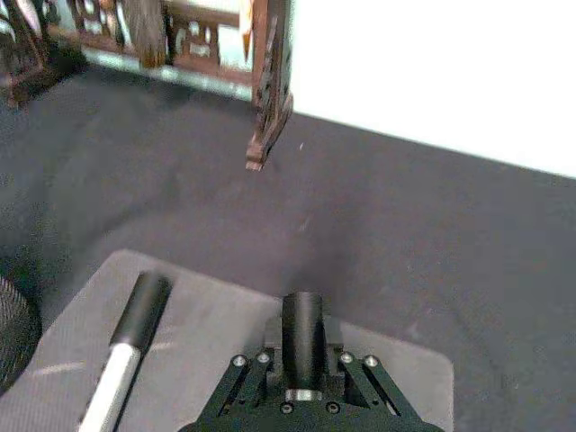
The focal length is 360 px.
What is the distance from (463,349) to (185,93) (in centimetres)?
34.7

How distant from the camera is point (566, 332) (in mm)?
224

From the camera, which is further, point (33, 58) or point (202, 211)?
point (33, 58)

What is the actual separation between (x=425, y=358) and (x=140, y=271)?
0.19 m

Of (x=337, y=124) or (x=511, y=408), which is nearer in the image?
(x=511, y=408)

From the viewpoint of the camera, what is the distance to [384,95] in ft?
1.08

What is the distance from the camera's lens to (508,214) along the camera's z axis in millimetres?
290

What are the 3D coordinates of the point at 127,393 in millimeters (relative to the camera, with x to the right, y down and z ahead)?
(-81, 91, 180)

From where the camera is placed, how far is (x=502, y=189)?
309mm

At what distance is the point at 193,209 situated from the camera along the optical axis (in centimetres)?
27.4

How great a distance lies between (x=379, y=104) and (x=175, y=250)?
0.23m

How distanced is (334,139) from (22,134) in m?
0.29

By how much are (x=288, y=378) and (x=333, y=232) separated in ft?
0.46

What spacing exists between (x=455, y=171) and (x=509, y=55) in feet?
0.33

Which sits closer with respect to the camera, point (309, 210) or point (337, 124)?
point (309, 210)

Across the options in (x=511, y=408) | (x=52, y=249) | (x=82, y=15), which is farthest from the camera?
(x=82, y=15)

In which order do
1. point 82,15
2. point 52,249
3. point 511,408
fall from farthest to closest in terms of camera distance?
point 82,15, point 52,249, point 511,408

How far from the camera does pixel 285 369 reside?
0.467 ft

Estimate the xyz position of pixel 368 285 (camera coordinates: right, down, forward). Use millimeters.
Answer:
(56, 47, 238)

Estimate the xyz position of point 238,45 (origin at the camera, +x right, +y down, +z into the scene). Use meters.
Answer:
(-0.041, -0.149, 0.308)

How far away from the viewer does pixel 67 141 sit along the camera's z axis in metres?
0.32

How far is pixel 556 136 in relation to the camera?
0.30 m

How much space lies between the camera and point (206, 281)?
0.763 ft
